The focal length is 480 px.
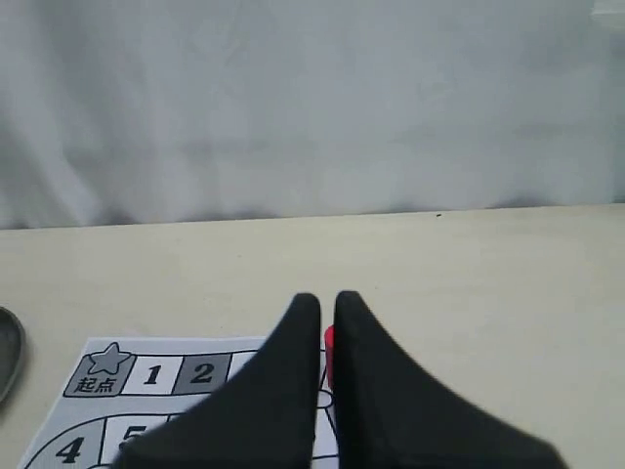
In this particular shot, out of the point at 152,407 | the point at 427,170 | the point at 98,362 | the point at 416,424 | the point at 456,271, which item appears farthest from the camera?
the point at 427,170

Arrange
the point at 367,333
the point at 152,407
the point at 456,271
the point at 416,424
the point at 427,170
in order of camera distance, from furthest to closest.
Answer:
1. the point at 427,170
2. the point at 456,271
3. the point at 152,407
4. the point at 367,333
5. the point at 416,424

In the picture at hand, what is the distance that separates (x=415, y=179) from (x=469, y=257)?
5.36 inches

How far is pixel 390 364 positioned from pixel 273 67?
0.546 m

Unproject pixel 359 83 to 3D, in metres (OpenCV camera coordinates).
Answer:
(0.060, -0.162, 0.594)

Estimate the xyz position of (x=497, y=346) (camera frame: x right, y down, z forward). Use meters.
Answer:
(0.177, 0.124, 0.461)

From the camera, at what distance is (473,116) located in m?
0.615

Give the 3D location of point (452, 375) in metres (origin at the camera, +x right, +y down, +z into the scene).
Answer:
(0.126, 0.143, 0.433)

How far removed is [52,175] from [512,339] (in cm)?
61.5

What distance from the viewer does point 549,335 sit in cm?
47.0

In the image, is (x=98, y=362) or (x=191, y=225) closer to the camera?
(x=98, y=362)

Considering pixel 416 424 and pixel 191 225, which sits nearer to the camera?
pixel 416 424

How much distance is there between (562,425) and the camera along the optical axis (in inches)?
15.17

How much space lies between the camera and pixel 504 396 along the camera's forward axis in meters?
0.412

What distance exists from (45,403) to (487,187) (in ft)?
1.885

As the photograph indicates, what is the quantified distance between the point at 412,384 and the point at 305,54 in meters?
0.546

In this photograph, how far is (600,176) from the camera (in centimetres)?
65.7

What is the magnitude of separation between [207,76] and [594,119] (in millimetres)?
487

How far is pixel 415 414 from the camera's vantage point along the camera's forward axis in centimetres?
6.5

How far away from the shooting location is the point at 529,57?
1.880 feet

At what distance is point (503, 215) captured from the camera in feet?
2.190

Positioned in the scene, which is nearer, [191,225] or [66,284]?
[66,284]

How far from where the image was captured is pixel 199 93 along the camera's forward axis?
0.604 metres
